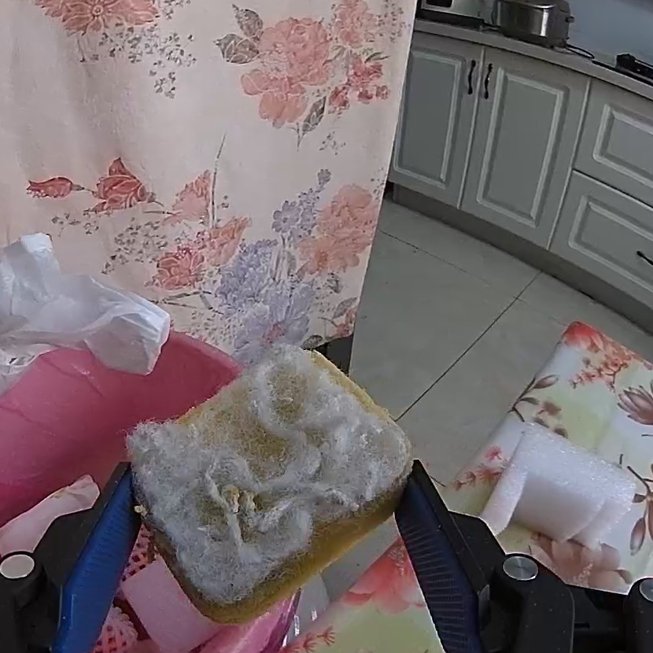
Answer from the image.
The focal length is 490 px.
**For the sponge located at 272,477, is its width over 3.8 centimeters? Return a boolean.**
true

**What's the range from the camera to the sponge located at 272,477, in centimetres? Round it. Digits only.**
10

